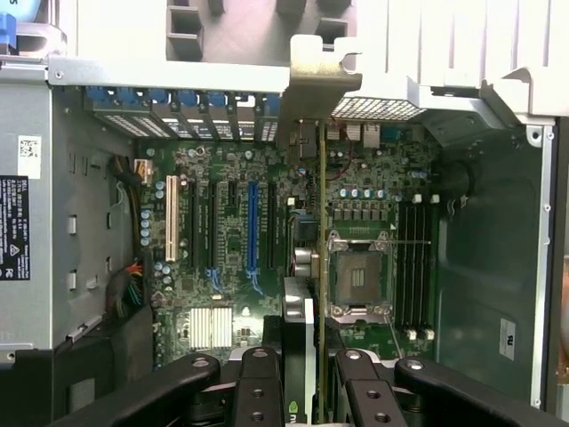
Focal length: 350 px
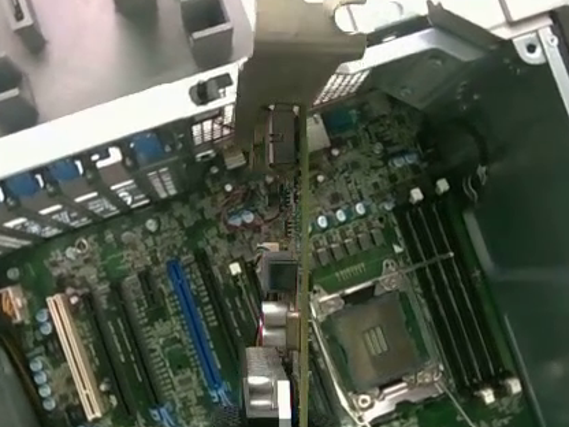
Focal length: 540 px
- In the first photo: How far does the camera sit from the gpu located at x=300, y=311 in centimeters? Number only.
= 12.9
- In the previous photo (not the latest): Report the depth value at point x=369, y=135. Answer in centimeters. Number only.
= 34.9
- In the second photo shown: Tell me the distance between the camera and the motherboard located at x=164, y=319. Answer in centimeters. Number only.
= 36.3
